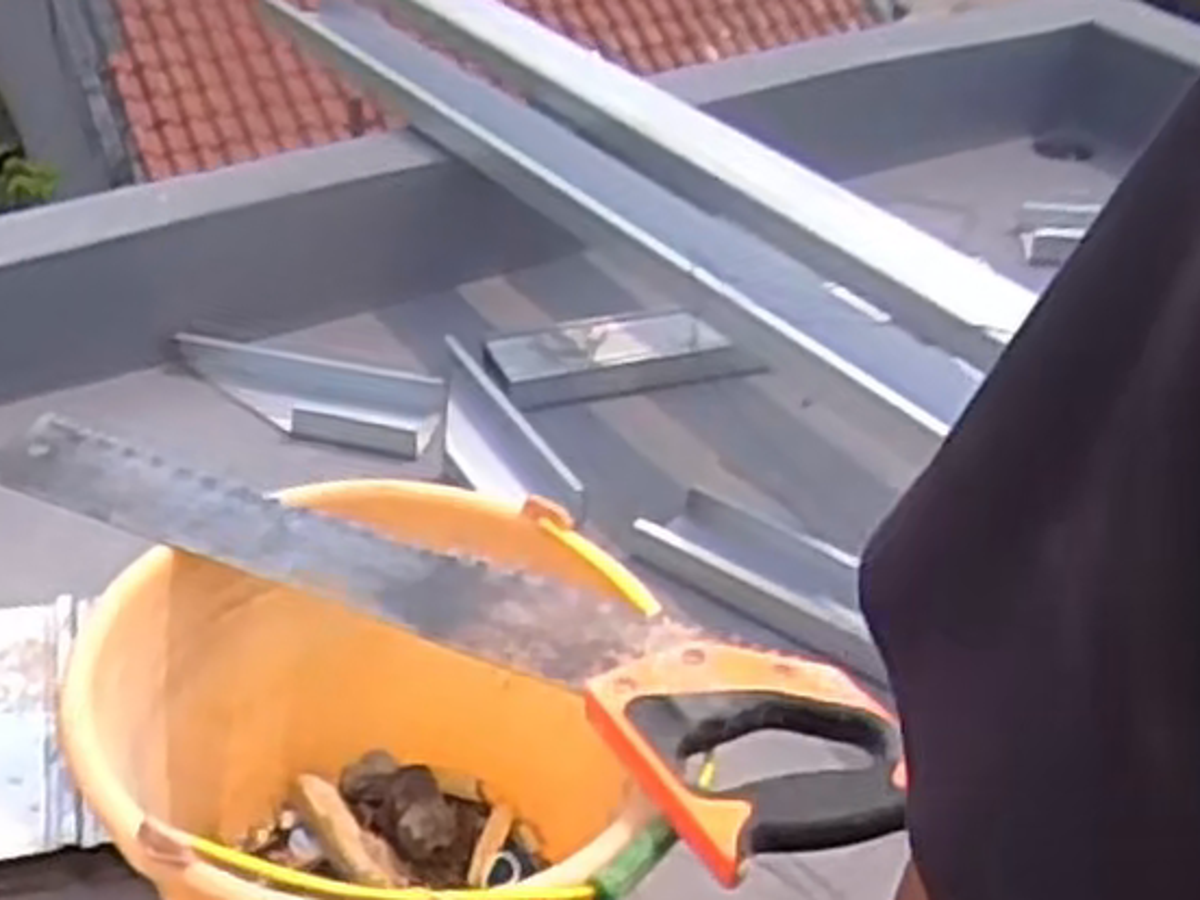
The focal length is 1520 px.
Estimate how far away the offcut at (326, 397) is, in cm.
128.1
